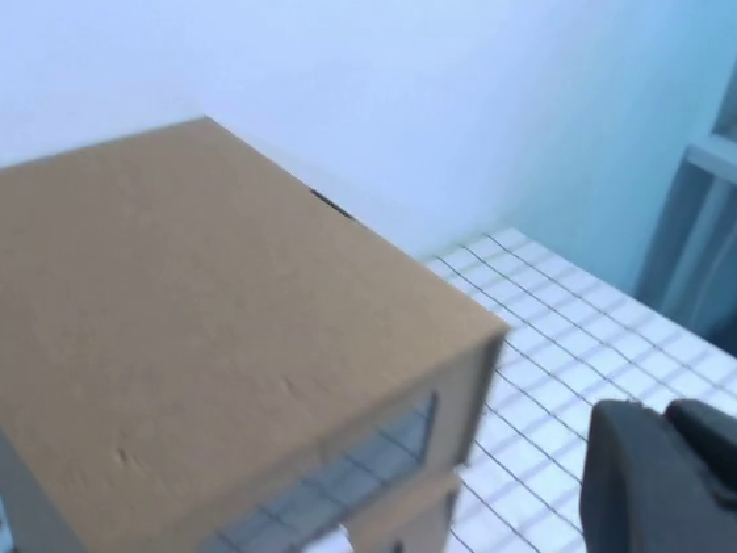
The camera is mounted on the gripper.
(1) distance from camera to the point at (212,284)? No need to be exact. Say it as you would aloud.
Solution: fifty centimetres
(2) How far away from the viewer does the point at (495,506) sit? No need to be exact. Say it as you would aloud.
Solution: seventy-three centimetres
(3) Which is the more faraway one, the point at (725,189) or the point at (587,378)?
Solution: the point at (725,189)
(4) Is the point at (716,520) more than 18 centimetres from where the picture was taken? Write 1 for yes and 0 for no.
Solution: 0
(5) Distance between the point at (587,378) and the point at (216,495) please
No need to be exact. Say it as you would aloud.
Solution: fifty-eight centimetres
